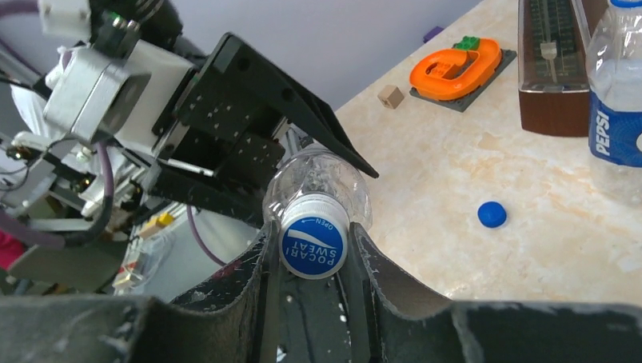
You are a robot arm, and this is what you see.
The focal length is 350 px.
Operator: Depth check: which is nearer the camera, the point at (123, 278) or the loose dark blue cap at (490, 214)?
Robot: the loose dark blue cap at (490, 214)
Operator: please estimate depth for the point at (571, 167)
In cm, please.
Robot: 38.6 cm
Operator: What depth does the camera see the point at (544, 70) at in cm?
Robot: 37.5 cm
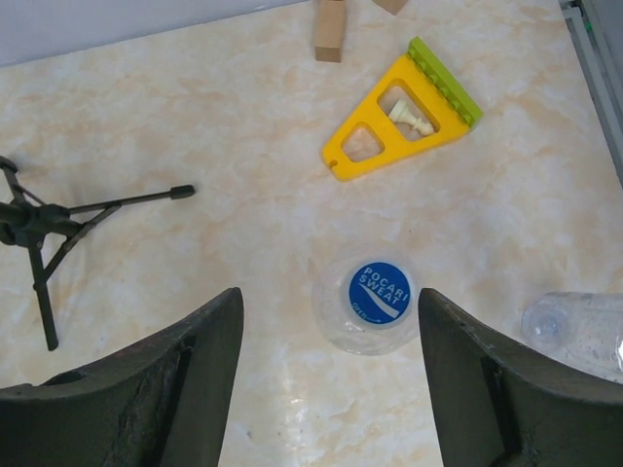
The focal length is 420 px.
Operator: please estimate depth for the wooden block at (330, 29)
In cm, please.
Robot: 39.7 cm
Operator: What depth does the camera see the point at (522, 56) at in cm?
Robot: 39.8 cm
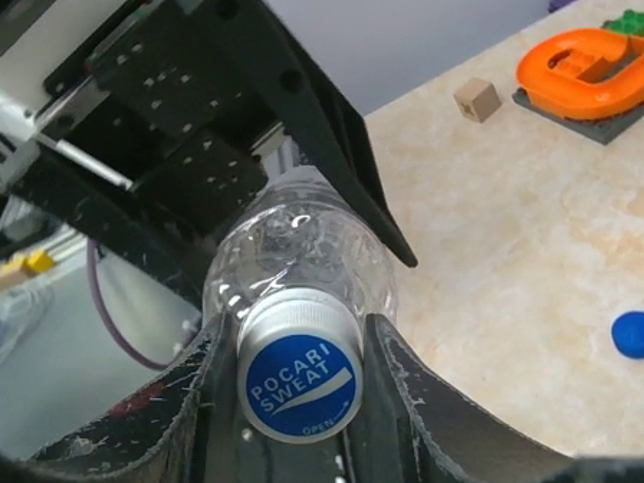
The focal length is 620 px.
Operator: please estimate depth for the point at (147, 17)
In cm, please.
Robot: 19.9 cm
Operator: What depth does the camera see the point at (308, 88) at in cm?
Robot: 21.5 cm
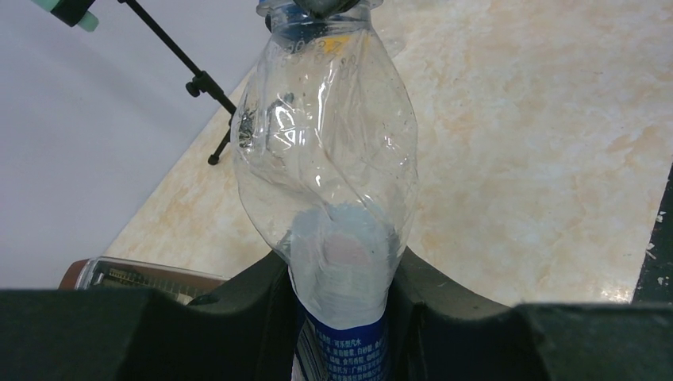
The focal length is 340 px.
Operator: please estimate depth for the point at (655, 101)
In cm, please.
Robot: 35.8 cm
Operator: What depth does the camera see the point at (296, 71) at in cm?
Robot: 8.1 cm
